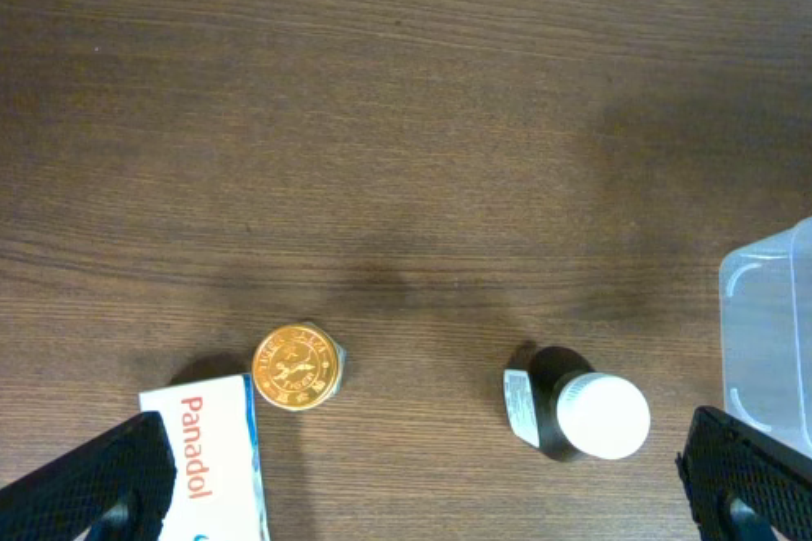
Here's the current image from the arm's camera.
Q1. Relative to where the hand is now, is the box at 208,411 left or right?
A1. left

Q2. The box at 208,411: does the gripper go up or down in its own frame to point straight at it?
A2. down

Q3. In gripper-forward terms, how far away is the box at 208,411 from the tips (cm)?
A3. ~12.6 cm

